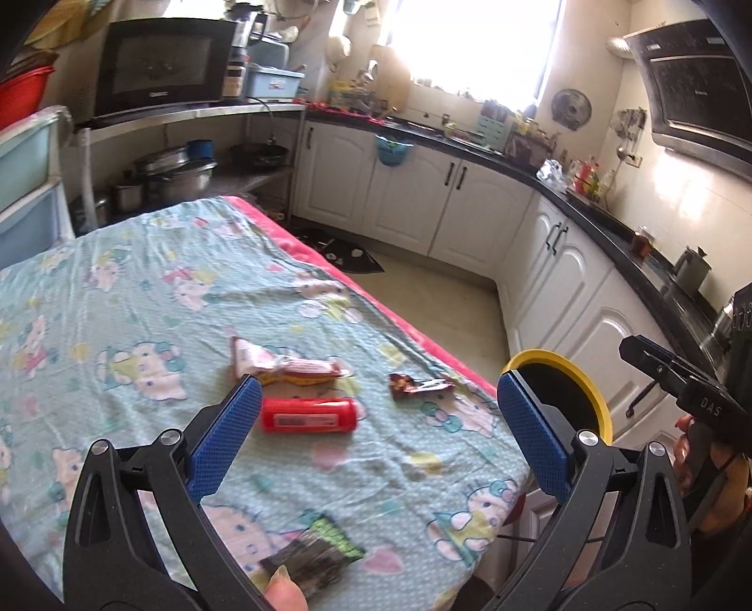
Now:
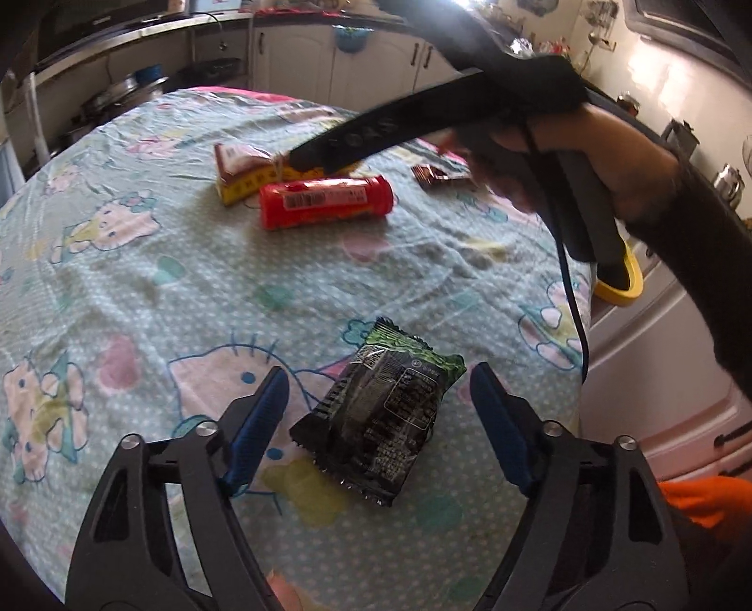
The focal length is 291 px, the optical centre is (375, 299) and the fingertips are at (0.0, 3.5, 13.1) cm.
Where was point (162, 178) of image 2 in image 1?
[190, 338]
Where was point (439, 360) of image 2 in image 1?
[348, 549]
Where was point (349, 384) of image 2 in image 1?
[293, 550]
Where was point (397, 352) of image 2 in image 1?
[324, 540]
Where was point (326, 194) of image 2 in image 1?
[306, 419]
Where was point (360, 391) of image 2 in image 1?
[298, 555]
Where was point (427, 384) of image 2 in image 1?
[335, 561]
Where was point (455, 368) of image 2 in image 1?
[356, 555]
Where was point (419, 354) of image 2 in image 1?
[337, 543]
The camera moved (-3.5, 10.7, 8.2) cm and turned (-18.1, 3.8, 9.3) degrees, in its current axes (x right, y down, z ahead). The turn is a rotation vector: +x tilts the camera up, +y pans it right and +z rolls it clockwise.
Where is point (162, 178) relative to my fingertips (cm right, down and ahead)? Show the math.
Same point in image 1: (190, 338)
Lens distortion: too large to triangulate
Depth by eye: about 20.1 cm
Right of the camera: about -20.1 cm
Down from the camera: about -11.4 cm
Offset = (right, down, depth) - fingertips = (-20.1, -11.4, 20.1) - (0.0, 3.5, 13.1) = (-20.1, -14.9, 7.0) cm
Would the fingertips close on that exact spot? no
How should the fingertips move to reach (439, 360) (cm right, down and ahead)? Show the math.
Same point in image 1: (348, 549)
Lens distortion: large, but it mostly cancels out here
Without the rotation = (348, 549) rotated by (18.1, -3.8, -9.3) degrees = (362, 423)
Shift in x = 362 - 439 = -77 px
Pixels from centre = 362 - 375 = -13 px
Depth = (focal length * move right - pixels from centre * move ahead) / shift = (291 * (-3.5) - (-13) * 8.2) / (-77) = (-1018.5 - (-106.6)) / (-77) = -911.9 / (-77) = 11.8 cm
Right of the camera = (x - centre x) * depth / focal length = (439 - 375) * 11.8 / 291 = 2.6 cm
Down from the camera = (y - centre y) * depth / focal length = (360 - 299) * 11.8 / 291 = 2.5 cm
Offset = (right, down, depth) - fingertips = (2.6, 2.5, 11.8) - (0.0, 3.5, 13.1) = (2.6, -1.0, -1.3) cm
Would the fingertips close on that exact spot? maybe
